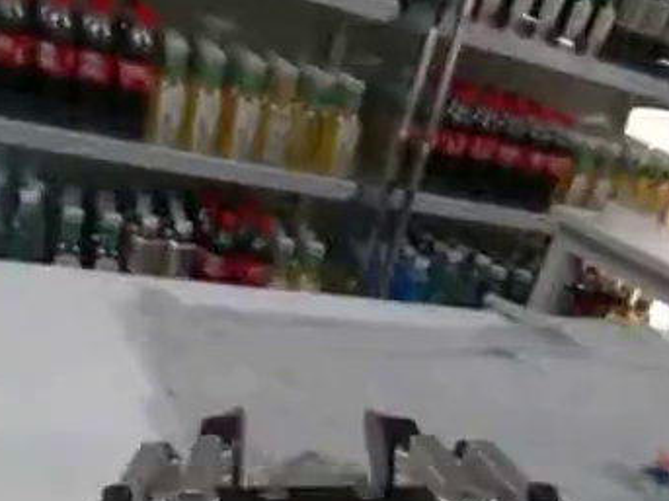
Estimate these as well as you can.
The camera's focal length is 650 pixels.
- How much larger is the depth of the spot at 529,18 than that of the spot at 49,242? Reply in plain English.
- 27.1 centimetres more distance.
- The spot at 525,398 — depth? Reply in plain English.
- I'd say 45.6 centimetres.
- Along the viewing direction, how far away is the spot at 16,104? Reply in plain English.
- It's roughly 107.3 centimetres from the lens.
